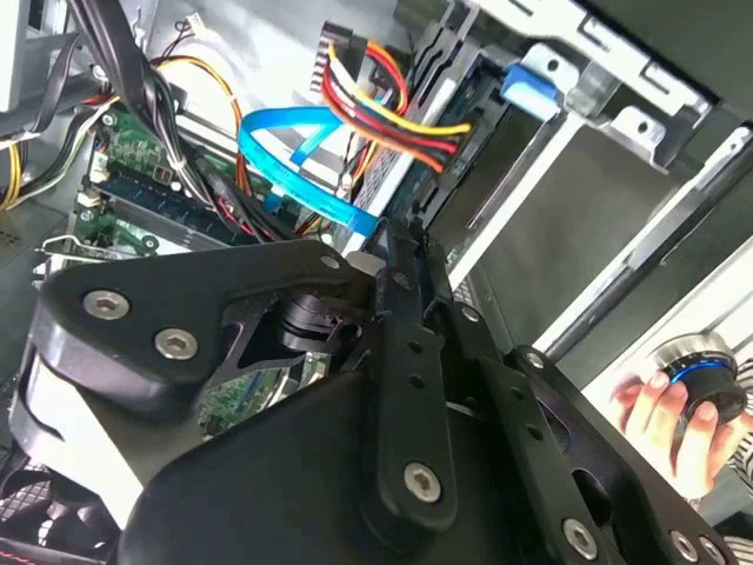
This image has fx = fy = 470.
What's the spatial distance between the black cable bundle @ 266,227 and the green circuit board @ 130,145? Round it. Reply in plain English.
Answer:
The segment joining the black cable bundle @ 266,227 and the green circuit board @ 130,145 has a length of 0.12 meters.
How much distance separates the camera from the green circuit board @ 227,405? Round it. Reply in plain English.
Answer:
The green circuit board @ 227,405 is at a depth of 0.41 meters.
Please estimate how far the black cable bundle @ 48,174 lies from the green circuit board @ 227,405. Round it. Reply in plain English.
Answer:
Taking depth into account, the black cable bundle @ 48,174 and the green circuit board @ 227,405 are 0.22 meters apart.
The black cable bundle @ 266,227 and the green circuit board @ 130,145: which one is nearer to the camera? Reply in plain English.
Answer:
In the comparison between the black cable bundle @ 266,227 and the green circuit board @ 130,145, the closer to the camera is the black cable bundle.
